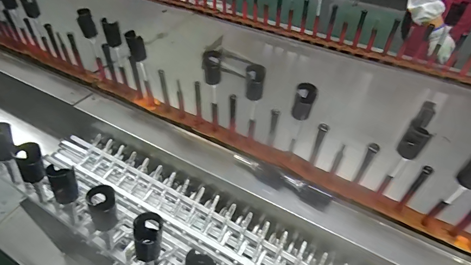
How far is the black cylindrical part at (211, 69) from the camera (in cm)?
70.0
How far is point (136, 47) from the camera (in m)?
0.760
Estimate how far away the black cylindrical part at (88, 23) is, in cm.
85.2
